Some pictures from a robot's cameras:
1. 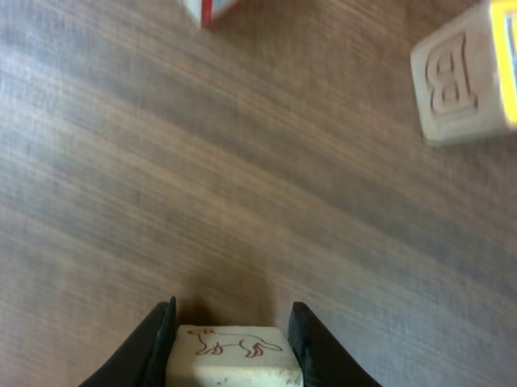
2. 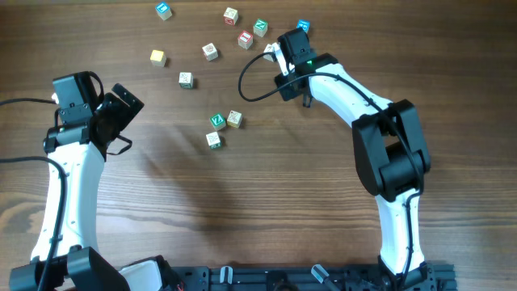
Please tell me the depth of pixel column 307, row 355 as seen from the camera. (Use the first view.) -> 7.4 centimetres.
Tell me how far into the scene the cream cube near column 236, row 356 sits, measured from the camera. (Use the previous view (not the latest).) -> 7.8 centimetres.
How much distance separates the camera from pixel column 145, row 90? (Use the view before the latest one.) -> 10.1 centimetres.
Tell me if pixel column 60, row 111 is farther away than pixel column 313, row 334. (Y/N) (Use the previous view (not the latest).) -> Y.
